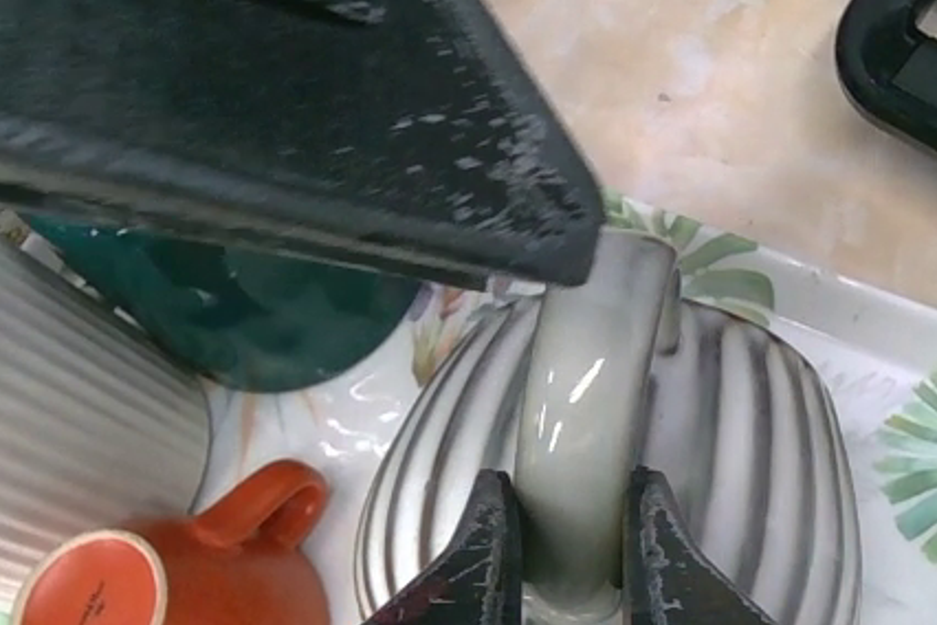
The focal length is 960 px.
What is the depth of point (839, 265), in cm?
28.6
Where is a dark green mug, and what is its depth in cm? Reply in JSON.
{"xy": [271, 322], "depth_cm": 25.7}
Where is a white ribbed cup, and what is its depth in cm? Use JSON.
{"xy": [12, 436], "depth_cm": 21.2}
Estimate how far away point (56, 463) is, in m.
0.225
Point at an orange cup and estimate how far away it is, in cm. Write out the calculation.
Location: (168, 597)
Edge pixels: (35, 571), (312, 566)
Span in pixels = √((312 − 35)² + (571 − 566)²) = 277 px
True span ≈ 6.4 cm
Depth = focal length × true span ÷ span in pixels = 960 × 6.4 ÷ 277 = 22.2 cm
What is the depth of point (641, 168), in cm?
30.8
